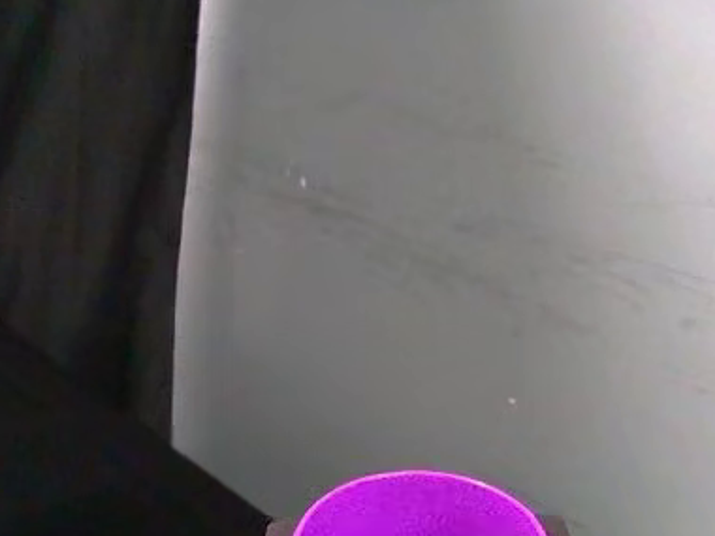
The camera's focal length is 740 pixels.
Relative to the camera, the spot at [288, 245] sits at a depth of 89.1 cm.
From the viewpoint of this photo, the spot at [525, 38] is 69.3 cm away.
Between the spot at [580, 128] and the spot at [23, 25], the one that comes first in depth is the spot at [580, 128].
The distance from the camera to the spot at [198, 123] comes out to 96.5 cm.
The distance of the spot at [91, 166] from the spot at [251, 237] is about 21.1 cm.
